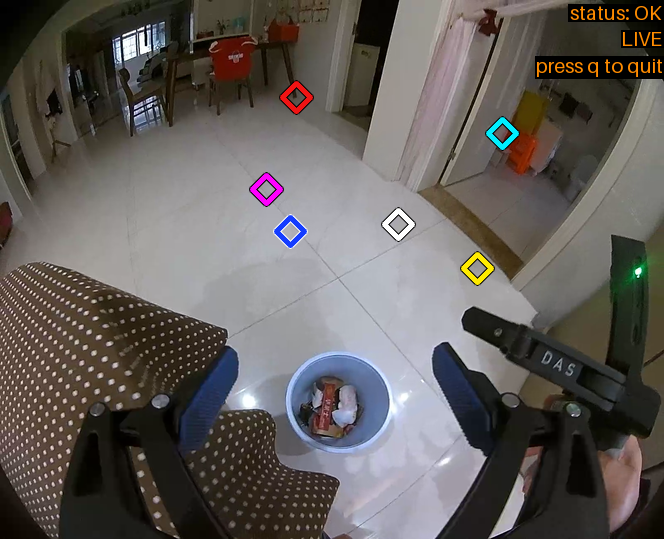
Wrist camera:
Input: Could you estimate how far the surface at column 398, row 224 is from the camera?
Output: Maybe 1.31 m.
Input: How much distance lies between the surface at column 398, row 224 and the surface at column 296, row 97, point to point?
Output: Close to 2.29 m.
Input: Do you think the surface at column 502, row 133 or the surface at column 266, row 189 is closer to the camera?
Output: Pretty sure it's the surface at column 266, row 189.
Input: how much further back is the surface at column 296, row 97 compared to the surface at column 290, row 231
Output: Roughly 1.29 m.
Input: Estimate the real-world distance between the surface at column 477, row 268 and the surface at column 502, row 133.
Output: 1.47 m
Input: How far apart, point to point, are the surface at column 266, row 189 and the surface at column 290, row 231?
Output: Close to 0.37 m.
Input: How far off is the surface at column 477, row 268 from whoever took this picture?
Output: I'd estimate 1.22 m.
